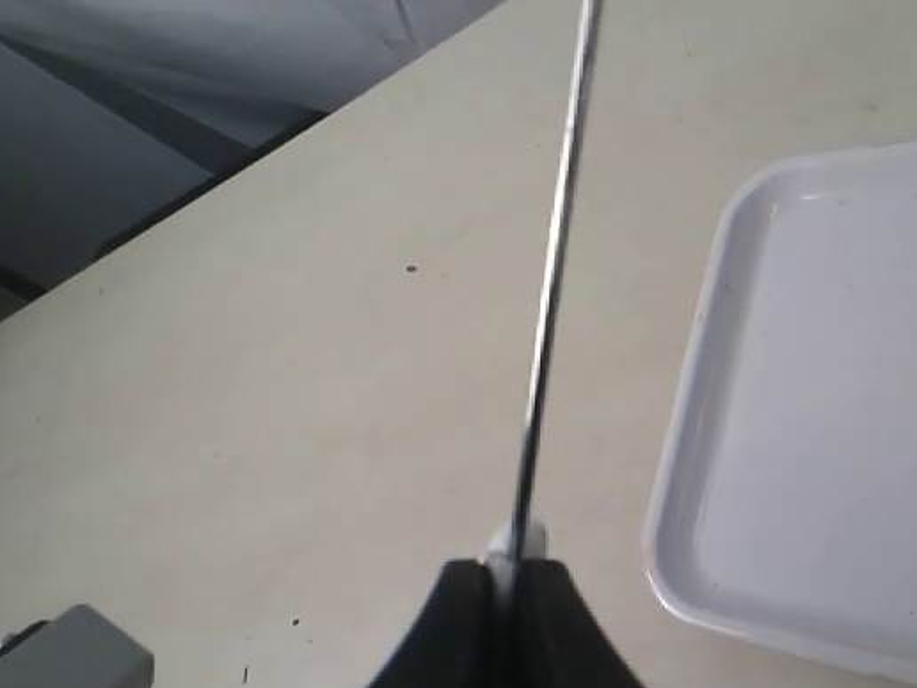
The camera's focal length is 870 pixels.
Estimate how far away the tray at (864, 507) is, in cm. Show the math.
Physical span ≈ 20.0 cm
Edge pixels: (863, 150), (863, 671)
Span in the image = 671 − 150 = 521 px
Distance from the camera = focal length × physical span ÷ span in the image = 870 × 20.0 ÷ 521 = 33.4 cm
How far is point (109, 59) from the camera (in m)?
0.943
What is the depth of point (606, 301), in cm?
42.1
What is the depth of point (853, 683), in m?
0.287
